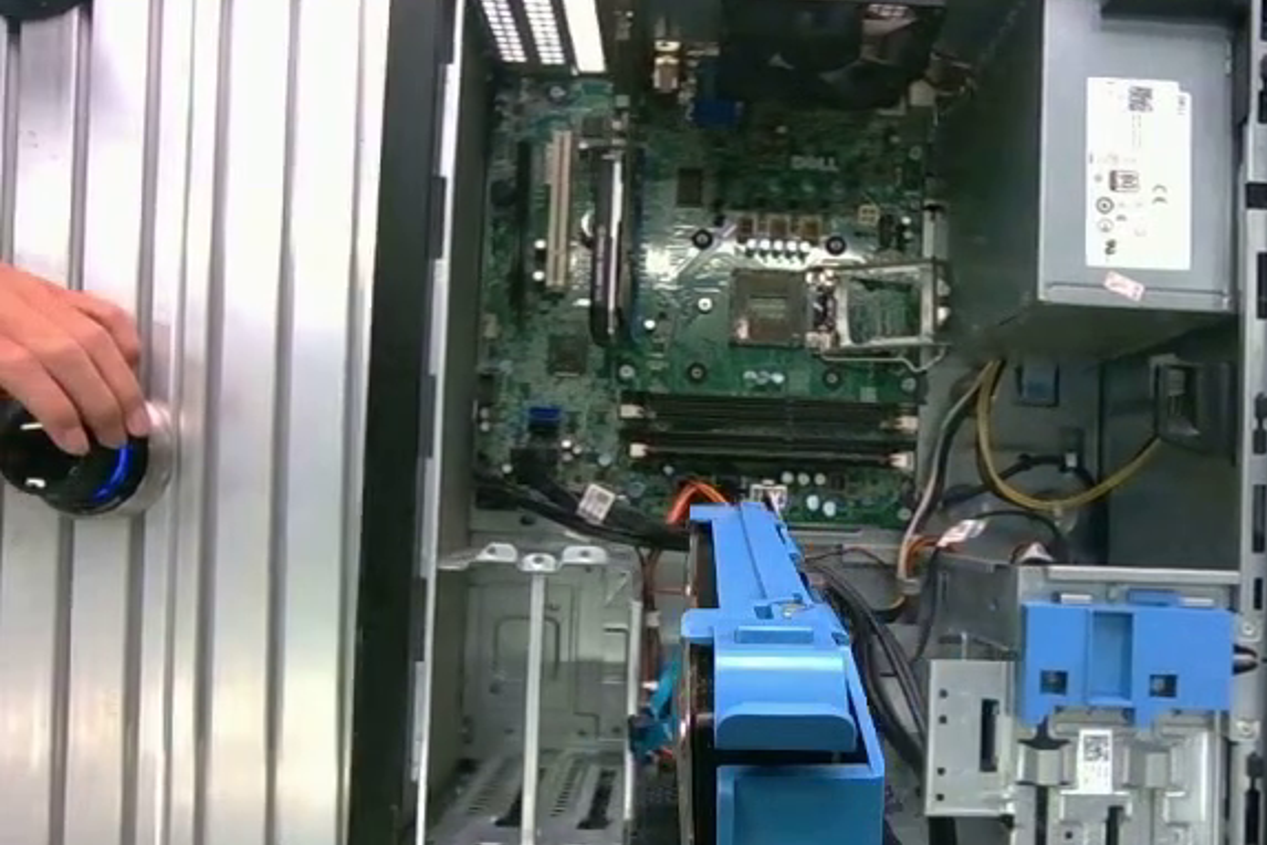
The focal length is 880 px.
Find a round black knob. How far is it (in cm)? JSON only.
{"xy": [111, 478], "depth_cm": 46.2}
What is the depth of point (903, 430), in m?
0.47
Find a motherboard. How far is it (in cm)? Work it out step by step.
Location: (715, 284)
Opposite edges: (483, 293), (938, 311)
Size in the image = sqrt((938 - 483)^2 + (311 - 293)^2) = 455 px
True size ≈ 24.8 cm
Distance = focal length * true size / size in the image = 880 * 24.8 / 455 = 48.0 cm
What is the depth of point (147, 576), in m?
0.49
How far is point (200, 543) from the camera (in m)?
0.49
